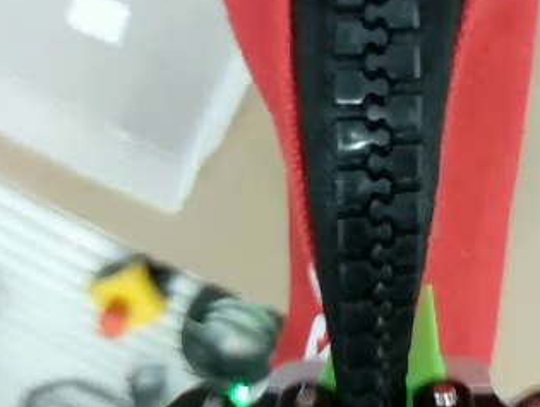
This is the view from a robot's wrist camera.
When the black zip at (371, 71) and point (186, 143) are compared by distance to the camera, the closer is the black zip at (371, 71).
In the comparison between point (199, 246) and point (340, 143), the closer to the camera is point (340, 143).
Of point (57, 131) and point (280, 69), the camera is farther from point (57, 131).
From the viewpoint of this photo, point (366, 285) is 4 in away.
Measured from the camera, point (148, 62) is 21 in away.
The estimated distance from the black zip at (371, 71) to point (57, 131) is 19 in.
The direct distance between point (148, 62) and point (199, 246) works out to 7 in.
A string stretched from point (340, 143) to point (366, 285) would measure 1 in.
